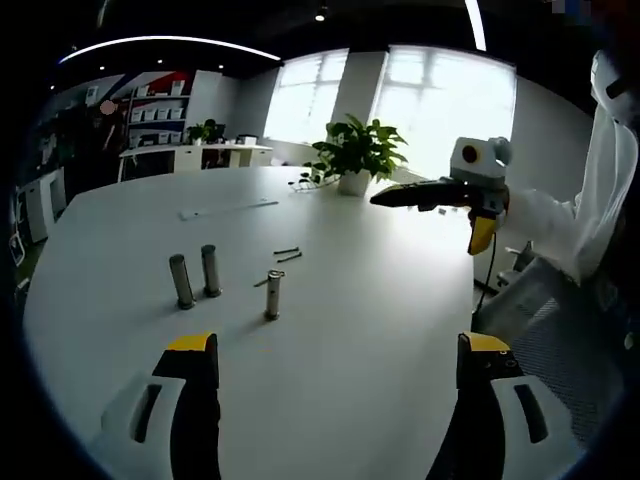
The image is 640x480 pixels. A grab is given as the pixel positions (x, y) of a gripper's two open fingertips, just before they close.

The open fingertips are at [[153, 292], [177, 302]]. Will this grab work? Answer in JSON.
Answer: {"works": false, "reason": "misses"}

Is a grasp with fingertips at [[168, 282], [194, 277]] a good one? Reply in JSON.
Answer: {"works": true}

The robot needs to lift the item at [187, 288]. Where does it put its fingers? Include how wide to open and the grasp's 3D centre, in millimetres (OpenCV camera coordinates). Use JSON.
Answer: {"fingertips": [[165, 285], [197, 277]], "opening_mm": 42, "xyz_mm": [-172, 42, 193]}

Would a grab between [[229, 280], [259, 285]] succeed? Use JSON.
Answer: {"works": false, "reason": "misses"}

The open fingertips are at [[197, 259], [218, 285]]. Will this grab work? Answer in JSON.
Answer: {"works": true}

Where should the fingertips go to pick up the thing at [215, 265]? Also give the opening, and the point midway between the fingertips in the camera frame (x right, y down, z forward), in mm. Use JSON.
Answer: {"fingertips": [[195, 272], [225, 268]], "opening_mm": 40, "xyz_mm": [-148, 31, 225]}

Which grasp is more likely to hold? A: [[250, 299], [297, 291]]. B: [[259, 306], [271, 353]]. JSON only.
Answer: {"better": "A", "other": "misses"}

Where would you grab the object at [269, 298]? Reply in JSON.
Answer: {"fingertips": [[263, 285], [286, 306]]}

